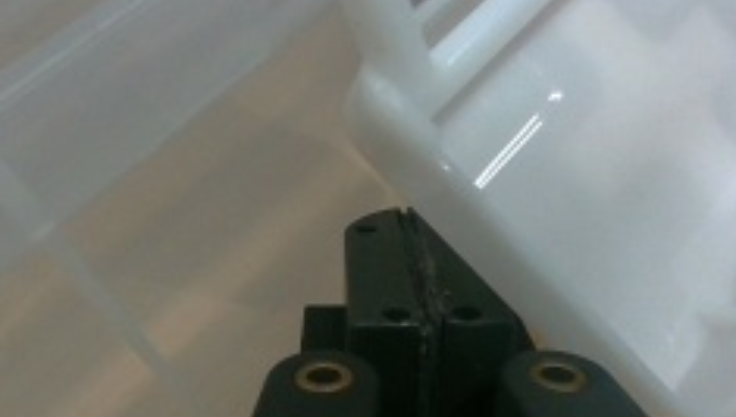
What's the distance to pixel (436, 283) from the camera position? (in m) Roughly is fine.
Approx. 0.08m

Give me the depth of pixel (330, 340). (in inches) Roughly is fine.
Approx. 3in

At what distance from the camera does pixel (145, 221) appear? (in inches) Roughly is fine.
Approx. 7in

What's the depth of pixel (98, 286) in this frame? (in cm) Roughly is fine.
Approx. 15cm

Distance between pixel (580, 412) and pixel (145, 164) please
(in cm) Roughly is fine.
Approx. 14cm

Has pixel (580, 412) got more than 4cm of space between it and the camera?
Yep

